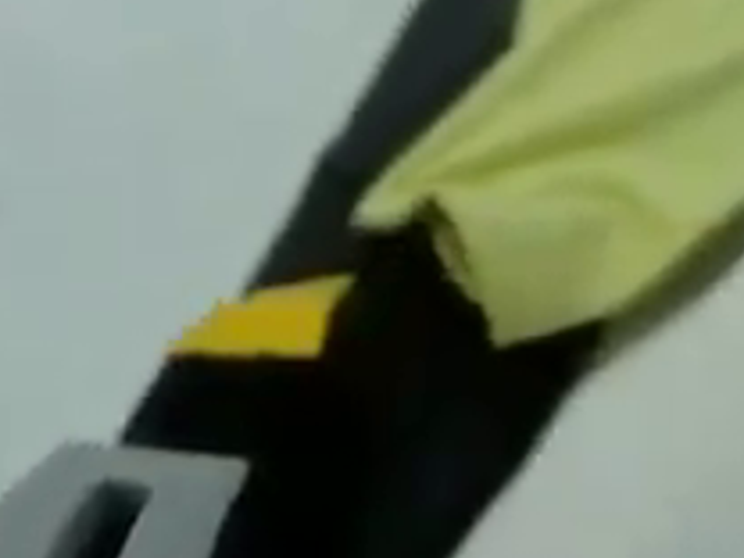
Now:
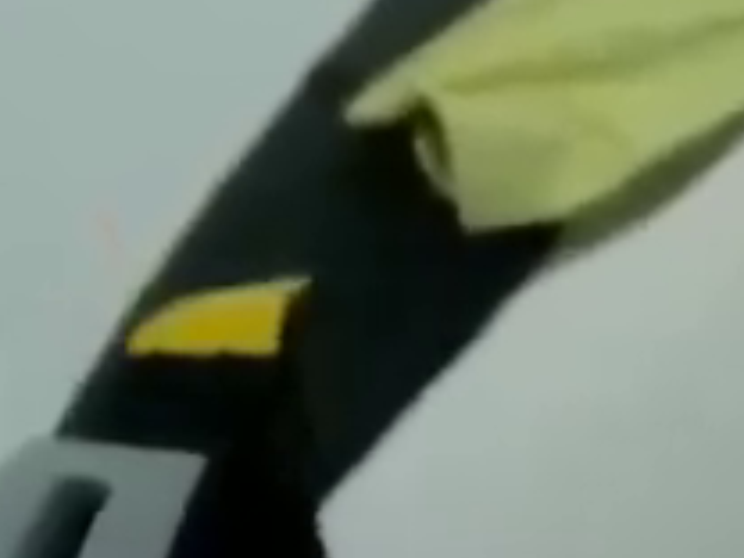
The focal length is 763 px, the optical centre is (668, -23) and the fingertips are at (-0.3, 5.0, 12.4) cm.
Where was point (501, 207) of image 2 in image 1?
[535, 313]
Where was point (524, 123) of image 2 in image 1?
[548, 209]
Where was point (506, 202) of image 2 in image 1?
[540, 306]
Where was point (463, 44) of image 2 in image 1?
[473, 120]
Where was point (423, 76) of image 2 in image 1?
[433, 165]
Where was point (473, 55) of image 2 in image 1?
[485, 132]
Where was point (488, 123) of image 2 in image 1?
[508, 215]
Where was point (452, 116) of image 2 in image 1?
[467, 213]
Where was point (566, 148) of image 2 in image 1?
[600, 232]
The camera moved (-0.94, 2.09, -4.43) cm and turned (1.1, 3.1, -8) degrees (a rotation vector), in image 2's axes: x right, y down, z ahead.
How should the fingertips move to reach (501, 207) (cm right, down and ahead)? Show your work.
Match in image 1: (535, 313)
Lens distortion: too large to triangulate
Depth by eye ≈ 25.9 cm
Right of the camera ≈ -5.9 cm
Down from the camera ≈ 8.2 cm
From the fingertips = (right, down, depth) − fingertips = (-5.9, 8.2, 25.9) − (-0.3, 5.0, 12.4) = (-5.6, 3.2, 13.5) cm
Would closing now pinch that exact spot? no
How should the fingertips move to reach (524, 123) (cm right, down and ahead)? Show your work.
Match in image 1: (548, 209)
Lens distortion: small
Without the rotation = (548, 209) rotated by (-1.1, -3.1, 8) degrees = (472, 206)
Parallax in y = 206 − 123 = 83 px
Pixels from centre = 206 − (-23) = 229 px
Depth = (focal length × move down − pixels from centre × move ahead) ÷ parallax = (763 × 2.09 − 229 × (-4.43)) ÷ 83 = (1594.67 − (-1014.47)) ÷ 83 = 2609.14 ÷ 83 = 31.4 cm
Right of the camera ≈ -6.1 cm
Down from the camera ≈ 6.1 cm
From the fingertips = (right, down, depth) − fingertips = (-6.1, 6.1, 31.4) − (-0.3, 5.0, 12.4) = (-5.8, 1.1, 19.0) cm
Would closing now pinch that exact spot? no
